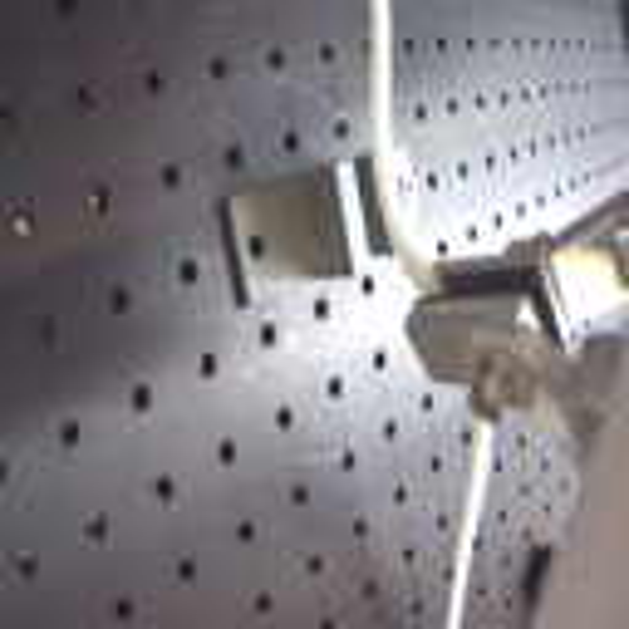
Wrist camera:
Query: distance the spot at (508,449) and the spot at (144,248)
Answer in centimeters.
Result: approx. 21.4 centimeters
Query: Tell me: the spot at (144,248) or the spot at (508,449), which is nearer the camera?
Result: the spot at (144,248)
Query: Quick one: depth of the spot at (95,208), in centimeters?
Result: approx. 15.3 centimeters
